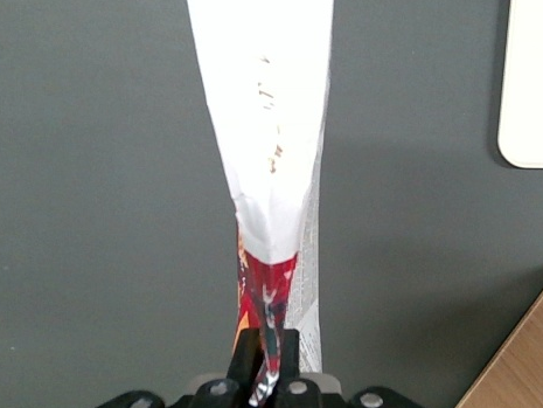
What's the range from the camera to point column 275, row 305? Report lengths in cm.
Maybe 11.8 cm.
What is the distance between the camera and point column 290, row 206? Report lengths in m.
Estimated at 0.116 m.
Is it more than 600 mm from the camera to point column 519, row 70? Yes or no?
No
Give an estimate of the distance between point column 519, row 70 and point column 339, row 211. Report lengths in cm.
About 25.5 cm apart.
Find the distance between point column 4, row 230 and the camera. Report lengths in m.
Maybe 0.583 m.
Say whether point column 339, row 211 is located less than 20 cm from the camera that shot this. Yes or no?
No
